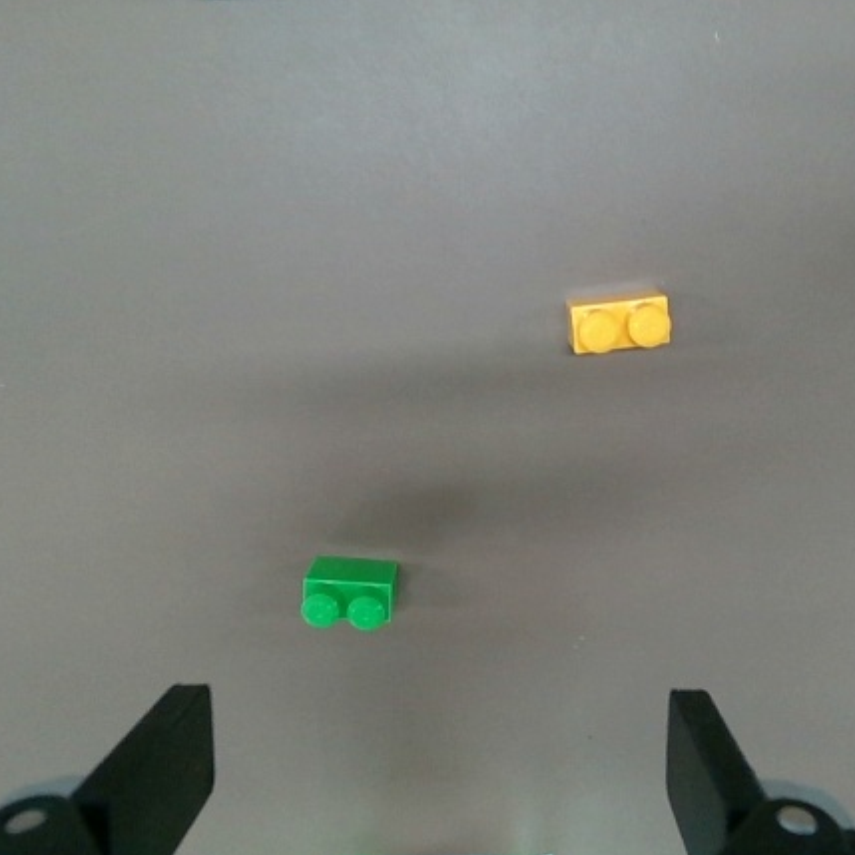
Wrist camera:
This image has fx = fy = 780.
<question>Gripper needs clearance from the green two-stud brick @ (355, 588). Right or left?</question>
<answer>right</answer>
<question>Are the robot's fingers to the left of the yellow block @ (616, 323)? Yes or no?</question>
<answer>Yes</answer>
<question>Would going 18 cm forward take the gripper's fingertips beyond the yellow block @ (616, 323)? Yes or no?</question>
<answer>No</answer>
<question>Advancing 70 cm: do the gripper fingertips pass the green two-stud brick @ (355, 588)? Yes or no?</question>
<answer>Yes</answer>
